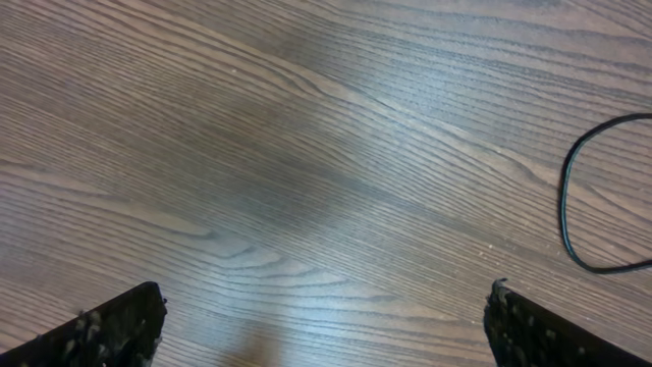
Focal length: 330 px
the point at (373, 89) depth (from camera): 11 inches
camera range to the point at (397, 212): 12 inches
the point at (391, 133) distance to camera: 11 inches
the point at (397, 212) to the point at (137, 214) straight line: 9 inches
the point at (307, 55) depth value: 10 inches
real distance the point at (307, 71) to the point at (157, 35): 5 inches
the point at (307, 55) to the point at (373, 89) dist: 2 inches
